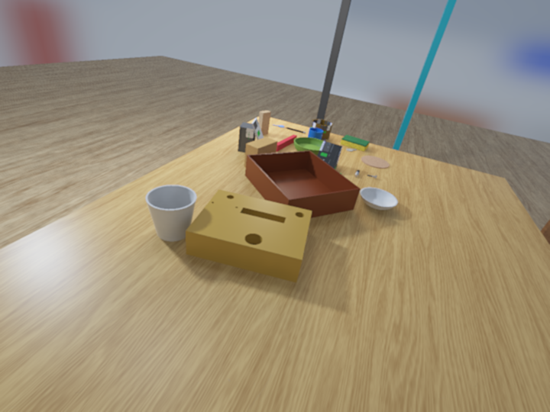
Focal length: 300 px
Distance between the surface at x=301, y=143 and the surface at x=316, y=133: 7 centimeters
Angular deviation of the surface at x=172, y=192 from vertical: 10 deg
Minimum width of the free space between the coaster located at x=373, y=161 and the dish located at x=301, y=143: 13 centimeters
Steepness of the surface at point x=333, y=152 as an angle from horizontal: 40 deg
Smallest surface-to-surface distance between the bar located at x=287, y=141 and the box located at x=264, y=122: 10 centimeters
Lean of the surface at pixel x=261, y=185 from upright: 0 deg
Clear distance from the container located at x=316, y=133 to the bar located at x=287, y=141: 5 centimeters
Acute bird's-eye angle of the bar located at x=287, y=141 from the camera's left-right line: 60 deg
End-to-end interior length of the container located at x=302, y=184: 23 centimeters
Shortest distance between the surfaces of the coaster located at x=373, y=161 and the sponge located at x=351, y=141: 5 centimeters
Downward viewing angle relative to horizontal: 32 deg
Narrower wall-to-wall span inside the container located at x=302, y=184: 20 centimeters
